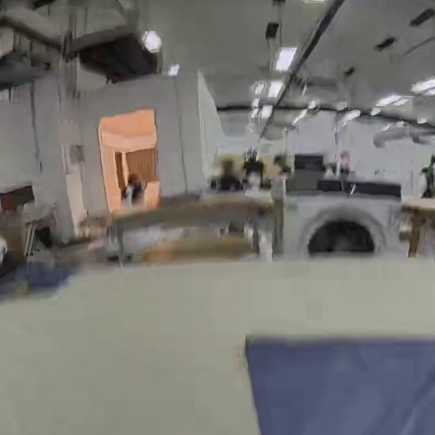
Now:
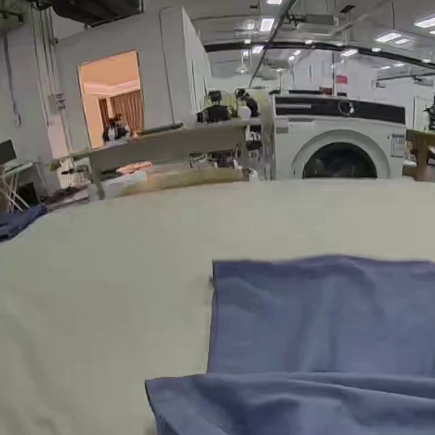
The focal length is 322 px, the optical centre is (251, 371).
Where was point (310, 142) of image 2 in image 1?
[316, 218]
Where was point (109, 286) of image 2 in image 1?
[162, 352]
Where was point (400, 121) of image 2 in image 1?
[397, 196]
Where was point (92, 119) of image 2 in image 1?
[108, 172]
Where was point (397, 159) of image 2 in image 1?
[393, 231]
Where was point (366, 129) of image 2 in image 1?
[366, 205]
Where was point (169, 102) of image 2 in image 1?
[182, 163]
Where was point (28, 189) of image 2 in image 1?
[43, 232]
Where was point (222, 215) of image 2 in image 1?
[246, 294]
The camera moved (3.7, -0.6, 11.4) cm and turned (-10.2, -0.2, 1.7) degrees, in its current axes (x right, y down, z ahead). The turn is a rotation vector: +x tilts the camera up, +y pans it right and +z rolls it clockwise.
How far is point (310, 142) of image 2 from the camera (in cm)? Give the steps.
Match in image 1: (316, 218)
Lens distortion: too large to triangulate
Depth ≈ 110.1 cm
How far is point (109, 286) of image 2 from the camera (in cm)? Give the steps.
Match in image 1: (162, 352)
Lens distortion: too large to triangulate
Depth ≈ 37.1 cm
